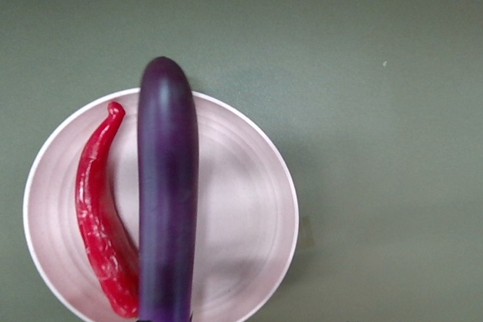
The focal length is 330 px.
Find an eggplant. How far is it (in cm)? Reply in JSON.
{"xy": [169, 153], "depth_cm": 19.4}
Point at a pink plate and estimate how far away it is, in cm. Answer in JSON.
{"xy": [247, 201], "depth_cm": 26.3}
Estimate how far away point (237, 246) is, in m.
0.269
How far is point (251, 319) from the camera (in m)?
0.291
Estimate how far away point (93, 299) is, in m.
0.251
